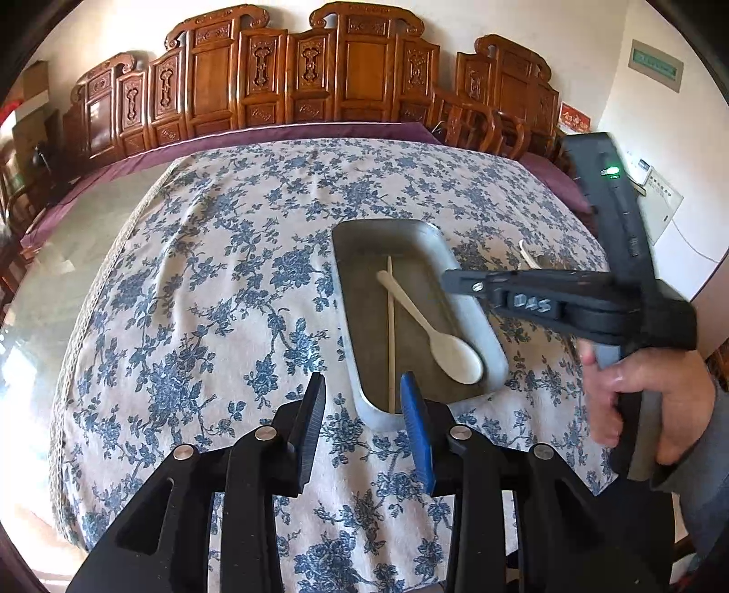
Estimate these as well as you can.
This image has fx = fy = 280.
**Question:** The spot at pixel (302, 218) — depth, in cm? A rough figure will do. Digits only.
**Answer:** 38

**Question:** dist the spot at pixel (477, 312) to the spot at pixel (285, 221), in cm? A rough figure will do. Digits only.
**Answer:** 28

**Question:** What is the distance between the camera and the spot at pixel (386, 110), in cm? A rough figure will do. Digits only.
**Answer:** 107

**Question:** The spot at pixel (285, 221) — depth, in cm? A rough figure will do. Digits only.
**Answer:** 38

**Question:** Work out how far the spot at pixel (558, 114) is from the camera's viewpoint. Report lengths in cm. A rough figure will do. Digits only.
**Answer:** 107

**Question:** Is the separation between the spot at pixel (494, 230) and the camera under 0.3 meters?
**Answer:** No

